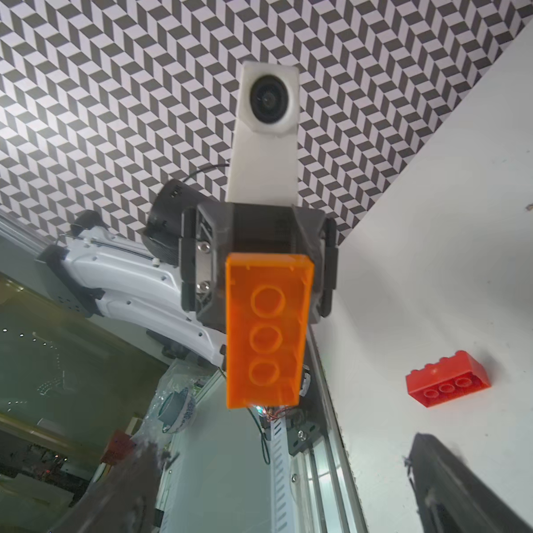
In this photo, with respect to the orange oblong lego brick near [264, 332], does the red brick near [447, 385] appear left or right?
Right.
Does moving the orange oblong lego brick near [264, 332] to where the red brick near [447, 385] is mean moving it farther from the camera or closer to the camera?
Farther.
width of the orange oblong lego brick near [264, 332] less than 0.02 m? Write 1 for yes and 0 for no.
0
